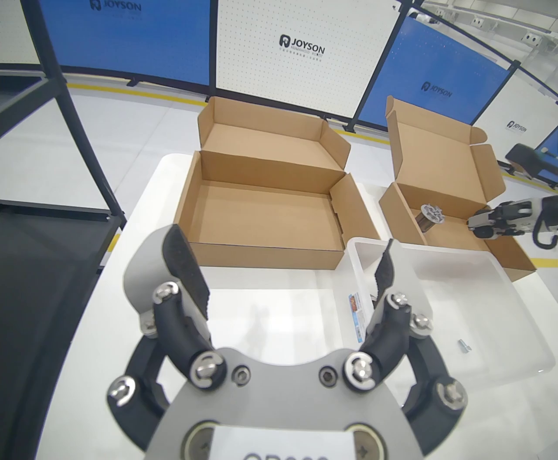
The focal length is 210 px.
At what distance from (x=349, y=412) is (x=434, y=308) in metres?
0.431

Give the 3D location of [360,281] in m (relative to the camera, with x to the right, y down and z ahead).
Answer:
(0.104, 0.064, 0.263)

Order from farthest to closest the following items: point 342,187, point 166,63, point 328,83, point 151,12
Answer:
1. point 328,83
2. point 166,63
3. point 151,12
4. point 342,187

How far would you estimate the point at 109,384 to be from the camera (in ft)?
0.704

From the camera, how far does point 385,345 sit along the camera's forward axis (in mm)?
65

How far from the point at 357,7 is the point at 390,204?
6.181 ft

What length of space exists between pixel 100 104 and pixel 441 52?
9.698ft

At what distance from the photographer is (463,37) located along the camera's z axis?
1634mm

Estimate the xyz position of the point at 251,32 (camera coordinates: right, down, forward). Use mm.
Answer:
(-202, -1477, 1467)

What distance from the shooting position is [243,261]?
31.8 cm

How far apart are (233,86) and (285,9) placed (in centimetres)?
65.8

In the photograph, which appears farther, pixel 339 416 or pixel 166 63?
pixel 166 63

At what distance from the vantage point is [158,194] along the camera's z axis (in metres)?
0.388

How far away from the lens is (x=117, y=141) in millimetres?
1336

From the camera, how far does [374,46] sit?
1.638m

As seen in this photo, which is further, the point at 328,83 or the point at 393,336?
the point at 328,83

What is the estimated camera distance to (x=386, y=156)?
6.895 feet
